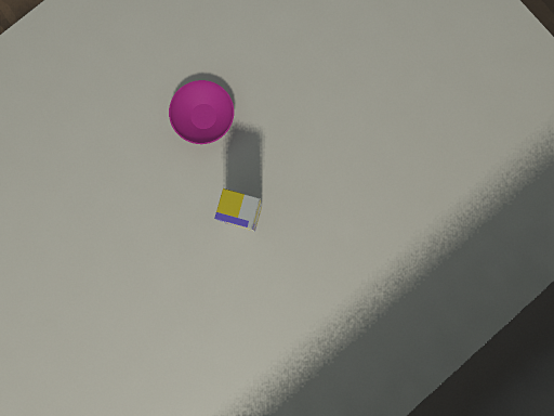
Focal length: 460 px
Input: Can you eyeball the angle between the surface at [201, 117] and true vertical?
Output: 90 deg
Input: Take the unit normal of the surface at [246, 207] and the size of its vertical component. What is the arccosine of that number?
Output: 0 deg
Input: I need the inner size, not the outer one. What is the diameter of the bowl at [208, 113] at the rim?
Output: 8 centimetres
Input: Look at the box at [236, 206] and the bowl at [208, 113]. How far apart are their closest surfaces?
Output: 7 centimetres
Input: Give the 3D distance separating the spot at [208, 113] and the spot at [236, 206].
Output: 19 centimetres
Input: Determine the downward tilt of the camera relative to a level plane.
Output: 86 deg
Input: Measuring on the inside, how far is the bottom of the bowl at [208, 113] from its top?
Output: 2 centimetres
